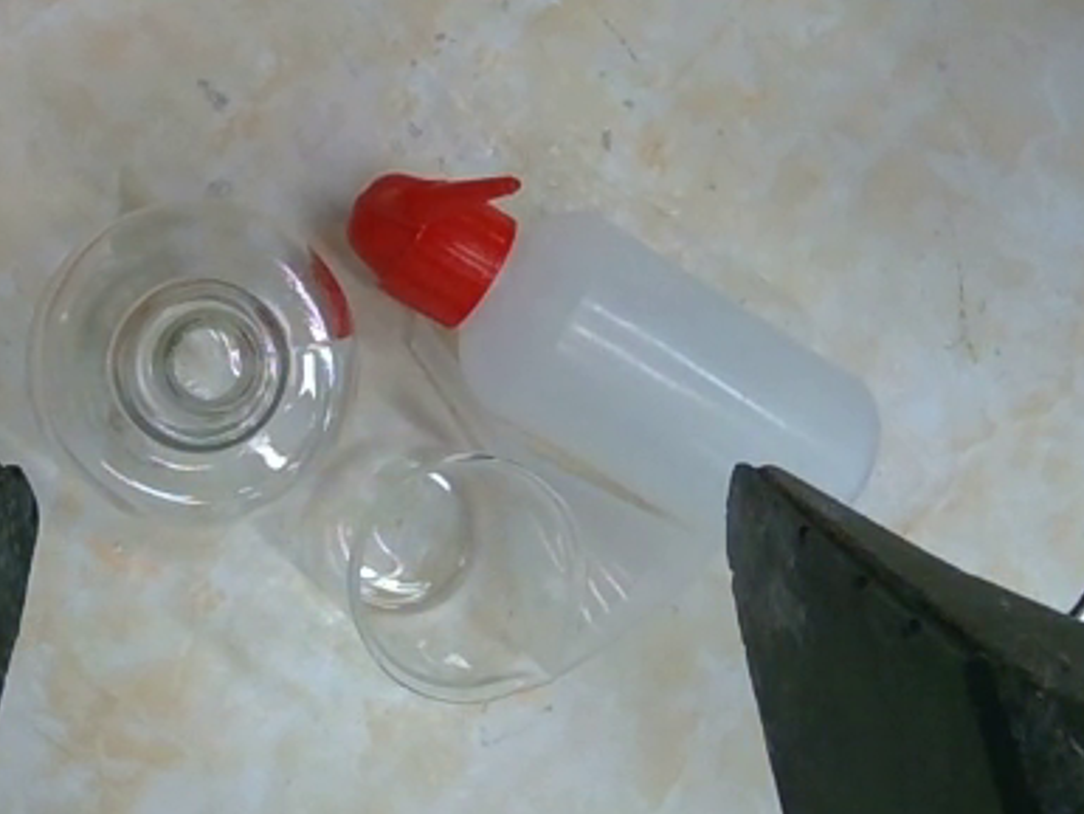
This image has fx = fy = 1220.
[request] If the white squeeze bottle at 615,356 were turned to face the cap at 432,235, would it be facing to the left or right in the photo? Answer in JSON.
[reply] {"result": "left"}
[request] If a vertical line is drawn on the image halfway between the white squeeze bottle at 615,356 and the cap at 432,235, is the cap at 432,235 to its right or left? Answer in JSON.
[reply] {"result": "left"}
